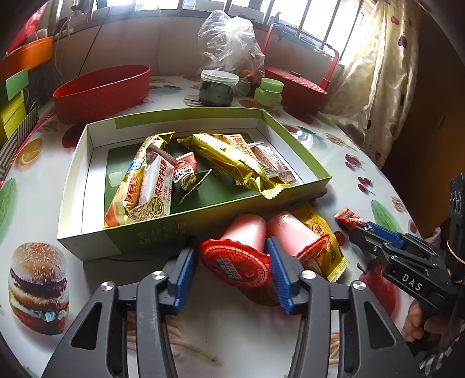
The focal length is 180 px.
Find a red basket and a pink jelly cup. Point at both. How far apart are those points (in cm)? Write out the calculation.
Red basket: pixel (100, 93), depth ≈ 18.4 cm
Pink jelly cup: pixel (236, 257), depth ≈ 9.7 cm
Gap in the image plane ≈ 27.6 cm
Depth gap = 18.4 - 9.7 = 8.7 cm
Straight-line distance = √(gap in the image plane² + depth gap²) = √(27.6² + 8.7²) = 28.9 cm
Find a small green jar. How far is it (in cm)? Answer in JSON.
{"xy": [268, 97], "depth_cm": 32.8}
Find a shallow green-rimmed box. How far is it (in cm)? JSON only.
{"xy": [83, 205], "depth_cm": 12.2}
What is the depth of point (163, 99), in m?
0.287
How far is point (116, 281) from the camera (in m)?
0.097
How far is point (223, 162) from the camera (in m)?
0.158
